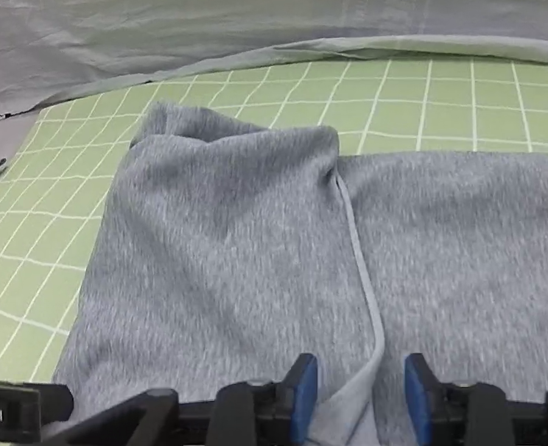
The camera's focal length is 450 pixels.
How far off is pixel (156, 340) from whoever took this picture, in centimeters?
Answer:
19.3 cm
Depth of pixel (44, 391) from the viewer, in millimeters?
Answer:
166 mm
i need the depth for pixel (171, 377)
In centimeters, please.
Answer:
17.2 cm
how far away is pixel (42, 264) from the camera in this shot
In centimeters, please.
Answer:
29.5 cm
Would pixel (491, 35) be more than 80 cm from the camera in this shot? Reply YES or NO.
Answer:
NO
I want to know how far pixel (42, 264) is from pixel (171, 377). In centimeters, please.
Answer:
17.9 cm
